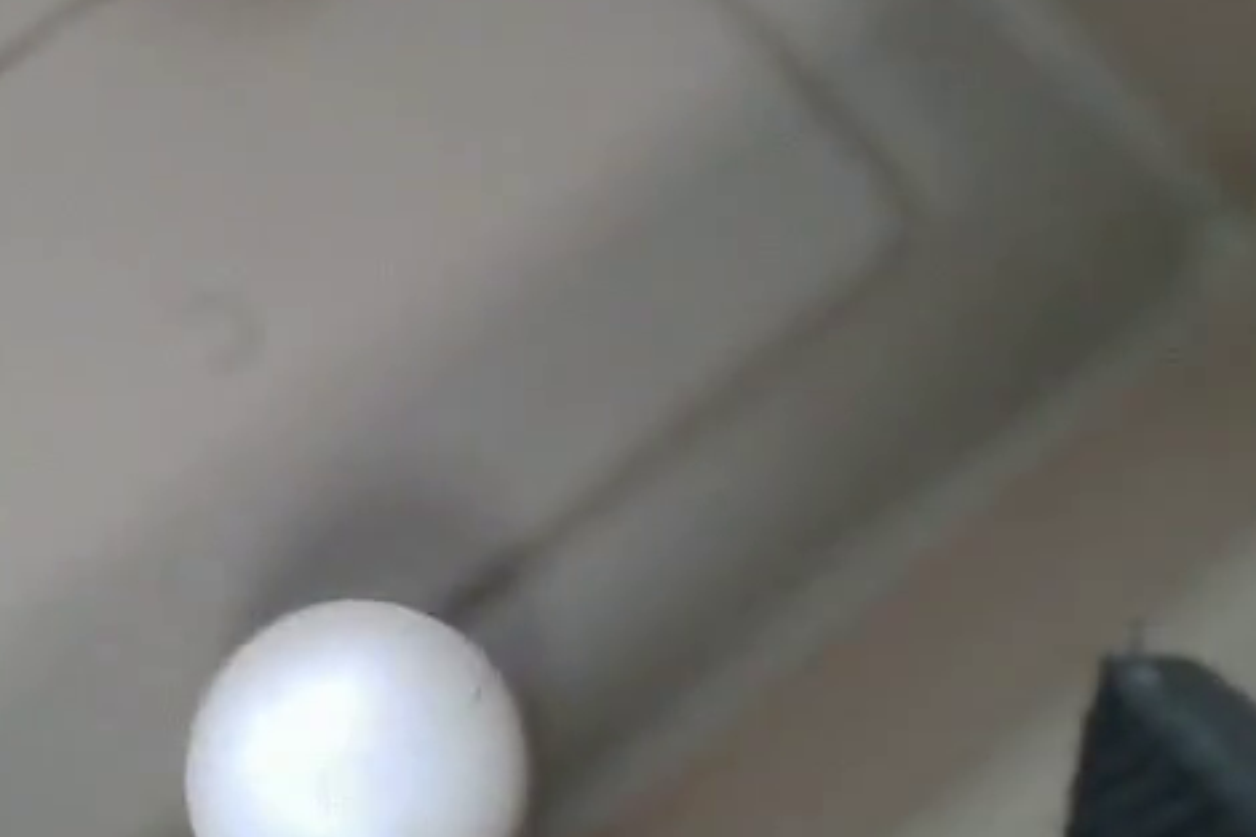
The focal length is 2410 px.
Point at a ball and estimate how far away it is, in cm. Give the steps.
Pixel: (362, 760)
Edges: (185, 776), (530, 776)
Size in pixels = 530 - 185 = 345 px
Real size ~ 4.1 cm
Depth = focal length * real size / size in pixels = 2410 * 4.1 / 345 = 28.6 cm
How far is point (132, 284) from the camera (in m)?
0.34
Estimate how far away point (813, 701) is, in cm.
29.8
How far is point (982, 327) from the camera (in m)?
0.34
